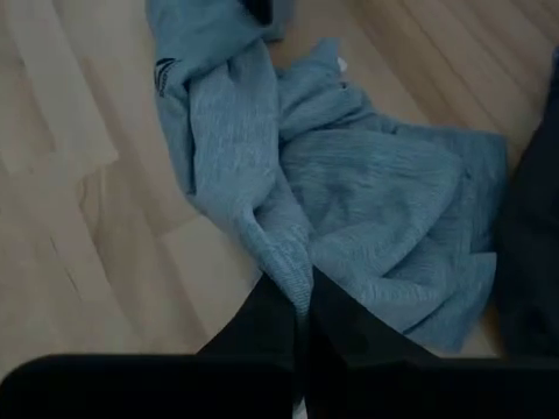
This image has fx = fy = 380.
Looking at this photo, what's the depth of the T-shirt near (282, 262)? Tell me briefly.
From the lens, the T-shirt near (282, 262) is about 94 millimeters away.
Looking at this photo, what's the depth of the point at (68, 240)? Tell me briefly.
From the lens, the point at (68, 240) is about 294 millimeters away.
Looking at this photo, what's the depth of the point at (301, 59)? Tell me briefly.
From the lens, the point at (301, 59) is about 331 millimeters away.
